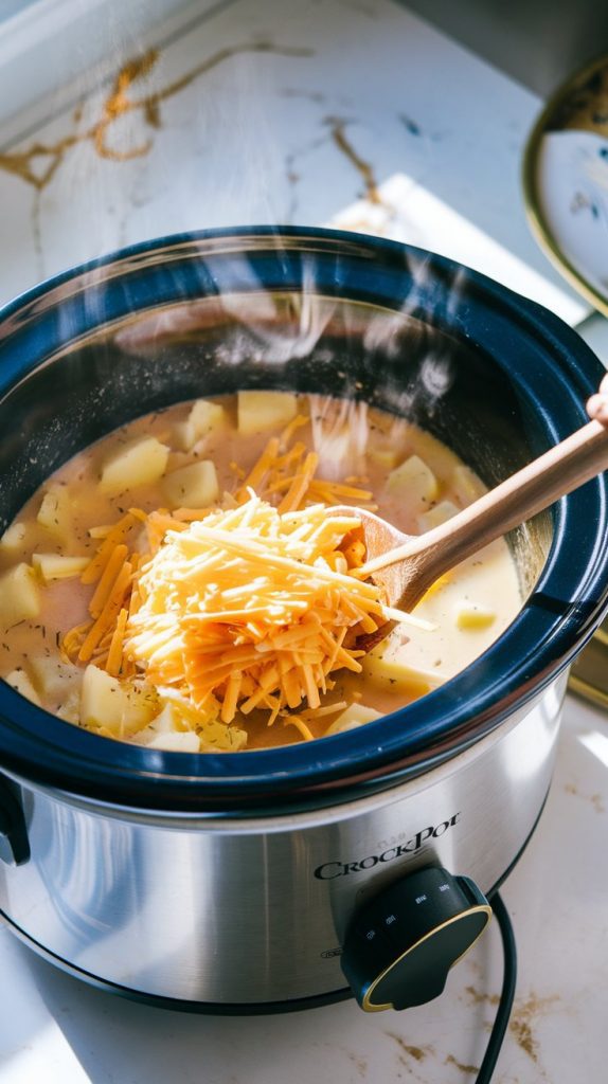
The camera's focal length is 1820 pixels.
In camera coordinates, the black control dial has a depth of 689 millimeters.
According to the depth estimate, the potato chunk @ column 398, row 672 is 784 millimeters from the camera.
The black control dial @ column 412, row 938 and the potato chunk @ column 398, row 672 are 133 millimeters apart.
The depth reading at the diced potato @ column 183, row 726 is 740 millimeters.
